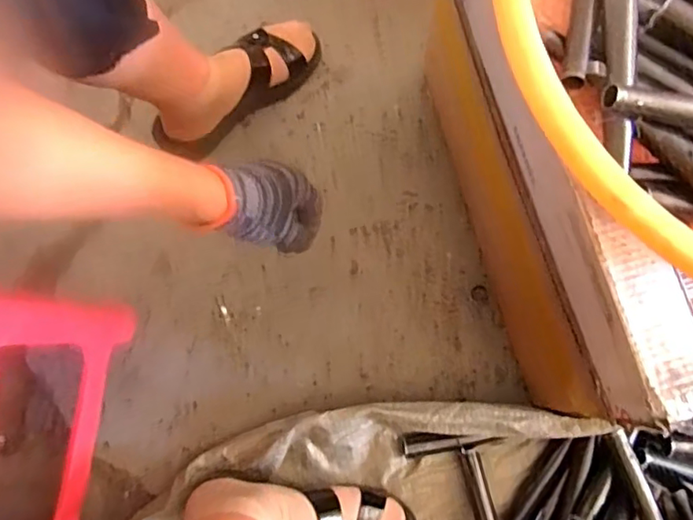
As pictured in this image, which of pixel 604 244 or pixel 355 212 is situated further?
pixel 355 212

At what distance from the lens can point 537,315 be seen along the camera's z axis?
0.649 meters

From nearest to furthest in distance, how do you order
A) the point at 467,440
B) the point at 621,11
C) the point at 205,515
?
1. the point at 621,11
2. the point at 205,515
3. the point at 467,440

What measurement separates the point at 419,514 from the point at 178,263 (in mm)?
401

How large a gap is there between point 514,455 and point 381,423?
156 mm

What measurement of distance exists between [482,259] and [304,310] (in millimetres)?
227

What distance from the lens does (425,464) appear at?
2.105 ft

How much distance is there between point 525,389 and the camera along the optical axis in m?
0.647

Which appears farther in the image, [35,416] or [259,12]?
[259,12]

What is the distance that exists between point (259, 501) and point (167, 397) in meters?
0.194

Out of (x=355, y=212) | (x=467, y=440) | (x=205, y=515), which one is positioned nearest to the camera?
(x=205, y=515)

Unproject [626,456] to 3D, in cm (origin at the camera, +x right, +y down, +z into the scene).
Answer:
(28.4, 19.9, 55.9)

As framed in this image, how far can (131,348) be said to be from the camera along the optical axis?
690 millimetres

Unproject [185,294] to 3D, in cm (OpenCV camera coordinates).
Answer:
(-19.1, 4.0, 69.4)

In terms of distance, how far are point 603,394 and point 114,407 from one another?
53.6 cm

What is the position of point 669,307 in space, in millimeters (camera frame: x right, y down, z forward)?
(224, 33, 375)

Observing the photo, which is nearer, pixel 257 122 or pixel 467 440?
pixel 467 440

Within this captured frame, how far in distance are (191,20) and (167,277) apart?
1.146 feet

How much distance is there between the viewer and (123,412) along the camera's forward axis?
2.238 ft

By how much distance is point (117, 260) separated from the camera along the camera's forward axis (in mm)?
693

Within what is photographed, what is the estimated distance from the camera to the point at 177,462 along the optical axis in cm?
65.8

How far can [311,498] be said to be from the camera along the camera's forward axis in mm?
598

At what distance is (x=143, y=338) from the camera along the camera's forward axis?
2.282 feet
